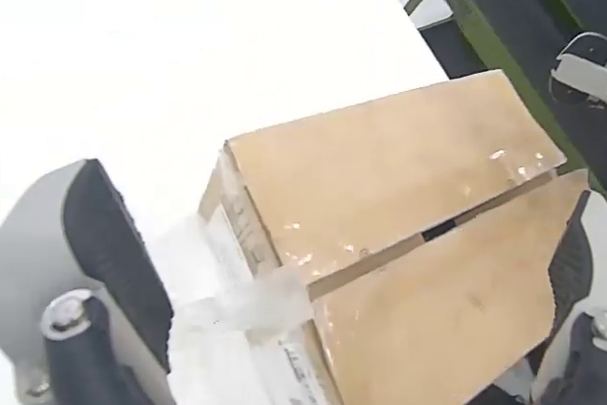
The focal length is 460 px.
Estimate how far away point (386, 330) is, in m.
0.310
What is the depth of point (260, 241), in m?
0.315
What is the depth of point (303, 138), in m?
0.346
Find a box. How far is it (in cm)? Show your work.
Location: (417, 215)
Edge pixels: (357, 105), (469, 398)
Apparent size = √((469 − 357)² + (398 − 105)²) = 314 px
Physical size ≈ 24.0 cm
Distance from the camera = focal length × physical size ÷ apparent size = 460 × 24.0 ÷ 314 = 35.2 cm
